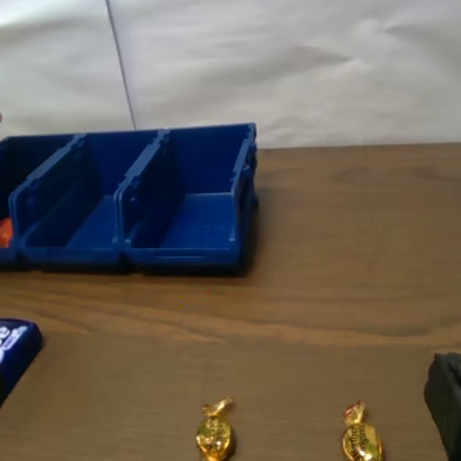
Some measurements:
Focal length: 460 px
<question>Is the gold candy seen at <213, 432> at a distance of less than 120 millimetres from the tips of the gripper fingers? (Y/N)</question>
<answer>N</answer>
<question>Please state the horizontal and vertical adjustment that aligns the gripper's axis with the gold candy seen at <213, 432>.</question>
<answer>5 millimetres to the left, 160 millimetres down</answer>
